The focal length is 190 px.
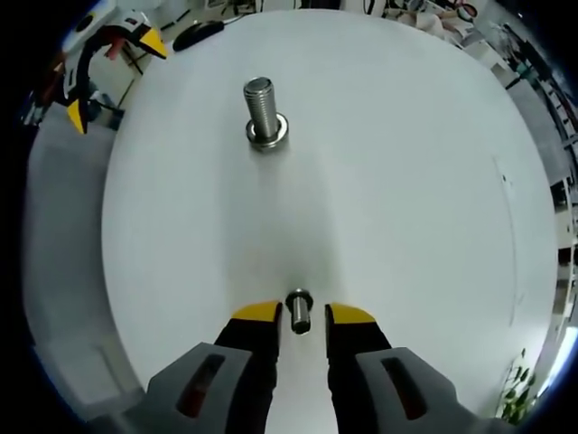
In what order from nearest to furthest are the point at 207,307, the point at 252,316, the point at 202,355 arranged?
the point at 202,355 → the point at 252,316 → the point at 207,307

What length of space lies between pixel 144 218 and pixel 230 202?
0.100 m

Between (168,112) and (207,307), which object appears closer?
(207,307)

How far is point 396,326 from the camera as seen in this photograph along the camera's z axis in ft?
0.440

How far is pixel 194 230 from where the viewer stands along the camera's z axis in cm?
14.9

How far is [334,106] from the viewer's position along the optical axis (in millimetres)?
171

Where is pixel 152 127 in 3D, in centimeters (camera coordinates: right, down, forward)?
(-18.3, -12.0, 17.1)

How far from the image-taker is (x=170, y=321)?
0.440ft

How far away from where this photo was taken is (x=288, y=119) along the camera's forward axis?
0.550 feet

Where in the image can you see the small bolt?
[298,310]

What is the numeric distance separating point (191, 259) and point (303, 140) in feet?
0.475

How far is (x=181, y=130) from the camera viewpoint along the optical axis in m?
0.168

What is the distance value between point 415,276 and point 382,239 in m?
0.049

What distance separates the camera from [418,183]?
157 mm

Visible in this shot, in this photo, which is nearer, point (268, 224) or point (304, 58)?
point (268, 224)

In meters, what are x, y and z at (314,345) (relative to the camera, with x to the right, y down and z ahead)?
(0.016, 0.102, 0.133)

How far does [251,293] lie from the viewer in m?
0.141

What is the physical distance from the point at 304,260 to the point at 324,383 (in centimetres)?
11.9
